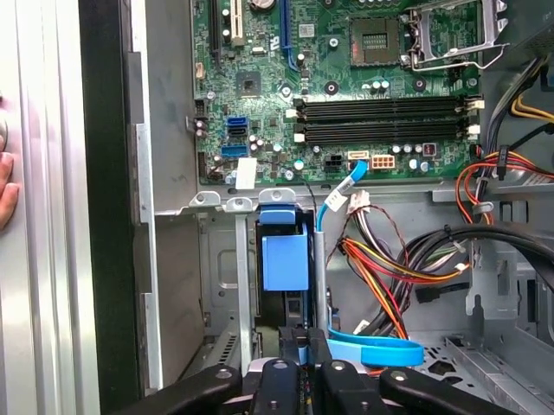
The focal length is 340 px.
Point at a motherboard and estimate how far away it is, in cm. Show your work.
Pixel: (308, 88)
Opposite edges: (195, 92), (478, 92)
Size in the image = 478 - 195 = 283 px
Physical size ~ 24.3 cm
Distance = focal length * physical size / size in the image = 340 * 24.3 / 283 = 29.2 cm
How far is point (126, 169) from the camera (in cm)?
14.8
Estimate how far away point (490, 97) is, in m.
0.295
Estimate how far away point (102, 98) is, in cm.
14.7
